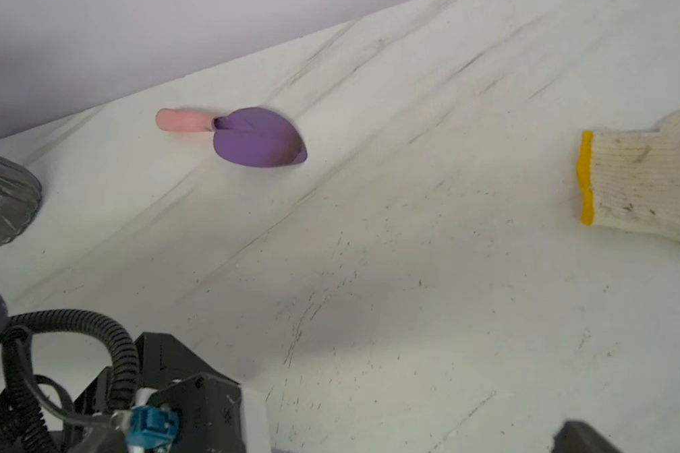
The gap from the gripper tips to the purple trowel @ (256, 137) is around 383mm.
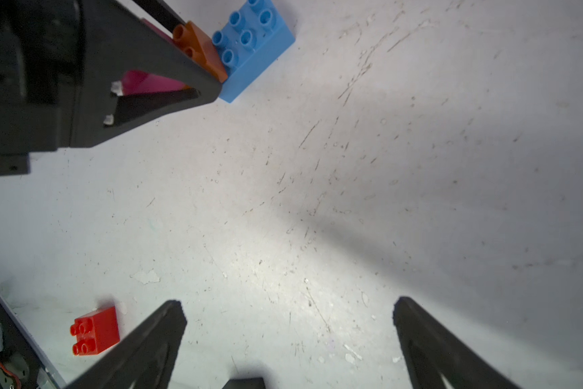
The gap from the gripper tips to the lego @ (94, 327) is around 221mm.
